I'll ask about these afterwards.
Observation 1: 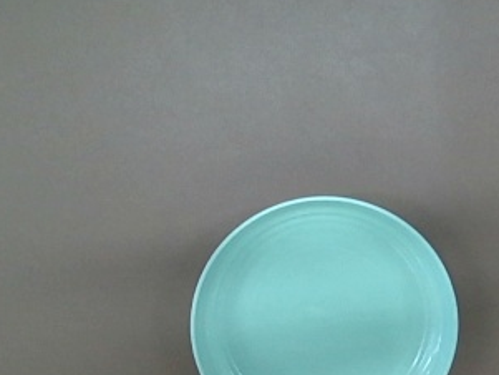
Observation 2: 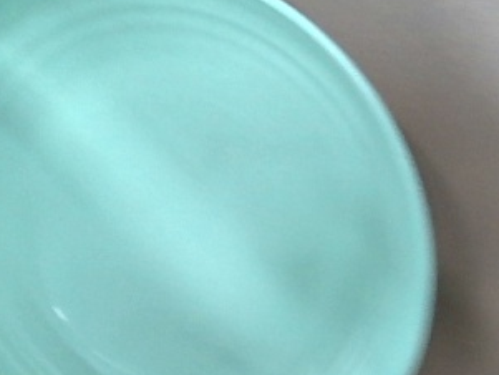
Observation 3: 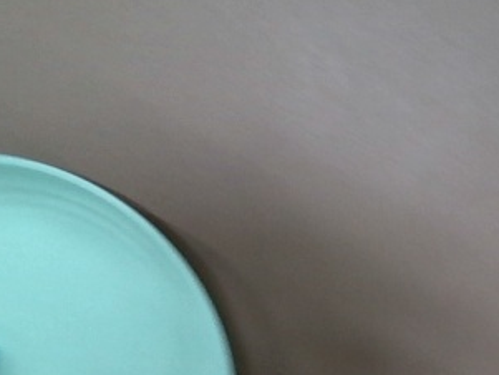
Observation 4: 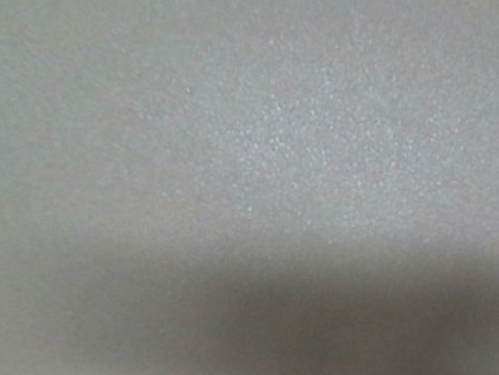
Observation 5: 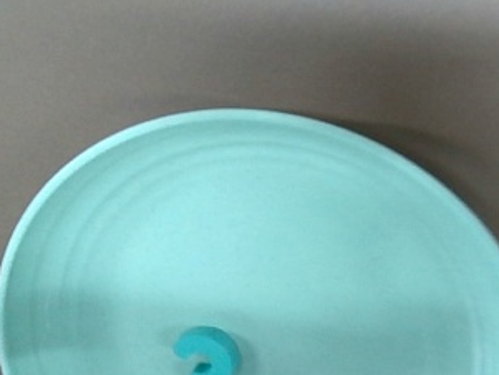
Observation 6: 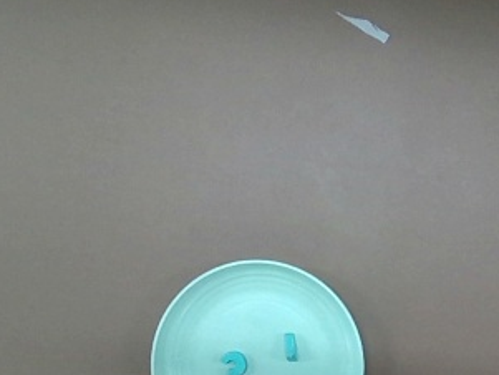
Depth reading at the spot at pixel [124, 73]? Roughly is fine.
25 inches

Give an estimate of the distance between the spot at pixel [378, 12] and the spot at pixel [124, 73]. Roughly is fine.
10 inches

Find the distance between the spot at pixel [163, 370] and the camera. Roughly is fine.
24 inches

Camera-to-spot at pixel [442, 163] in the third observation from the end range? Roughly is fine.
6 inches

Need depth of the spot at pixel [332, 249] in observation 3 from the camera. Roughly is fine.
11 inches

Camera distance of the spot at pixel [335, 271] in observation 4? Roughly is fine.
6 inches

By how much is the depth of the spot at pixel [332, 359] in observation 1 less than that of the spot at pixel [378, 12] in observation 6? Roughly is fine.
5 inches

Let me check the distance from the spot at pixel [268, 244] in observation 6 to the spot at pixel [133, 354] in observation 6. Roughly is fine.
7 inches

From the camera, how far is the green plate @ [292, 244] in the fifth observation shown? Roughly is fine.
9 inches

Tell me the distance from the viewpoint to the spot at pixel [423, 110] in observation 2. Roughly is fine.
8 inches

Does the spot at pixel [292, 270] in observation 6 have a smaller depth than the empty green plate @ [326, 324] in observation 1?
no

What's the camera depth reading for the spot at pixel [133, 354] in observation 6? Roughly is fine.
25 inches

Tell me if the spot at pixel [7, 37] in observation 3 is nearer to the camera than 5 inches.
no

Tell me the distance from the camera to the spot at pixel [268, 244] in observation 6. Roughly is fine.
24 inches

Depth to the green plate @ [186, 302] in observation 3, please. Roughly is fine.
10 inches

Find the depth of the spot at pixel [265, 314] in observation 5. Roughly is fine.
9 inches

